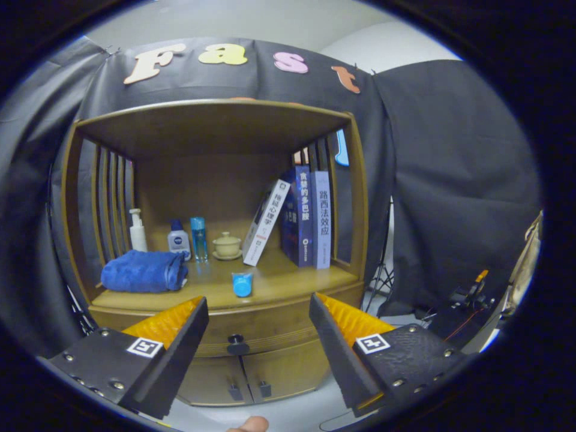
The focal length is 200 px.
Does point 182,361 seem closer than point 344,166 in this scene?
Yes

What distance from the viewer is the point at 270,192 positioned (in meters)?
0.526

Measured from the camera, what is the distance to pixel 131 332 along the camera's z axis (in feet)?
0.197

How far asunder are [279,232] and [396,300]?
1.037 m

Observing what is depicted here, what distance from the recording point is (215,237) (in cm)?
58.9

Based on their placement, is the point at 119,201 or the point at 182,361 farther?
the point at 119,201

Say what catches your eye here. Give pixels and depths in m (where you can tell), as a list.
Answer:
- closed wooden drawer (255,336): 0.277 m
- slim clear blue bottle (198,238)
- rolled blue towel (144,271): 0.271 m
- white pump bottle (137,231): 0.406 m
- small blue plastic cup (242,284): 0.301 m
- white book (266,222): 0.474 m

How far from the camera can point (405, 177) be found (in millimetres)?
1005

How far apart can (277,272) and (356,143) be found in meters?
0.367

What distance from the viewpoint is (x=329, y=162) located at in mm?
462

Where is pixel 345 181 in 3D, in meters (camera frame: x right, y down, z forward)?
(0.268, -0.183, 0.876)

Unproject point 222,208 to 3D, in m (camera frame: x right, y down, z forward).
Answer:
(-0.206, -0.028, 0.596)

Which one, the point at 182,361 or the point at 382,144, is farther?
the point at 382,144

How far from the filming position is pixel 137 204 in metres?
0.480

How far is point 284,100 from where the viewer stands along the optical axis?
0.728m

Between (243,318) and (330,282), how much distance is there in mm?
182

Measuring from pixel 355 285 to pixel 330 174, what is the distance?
0.955 feet

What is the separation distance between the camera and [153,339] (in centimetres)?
6.1
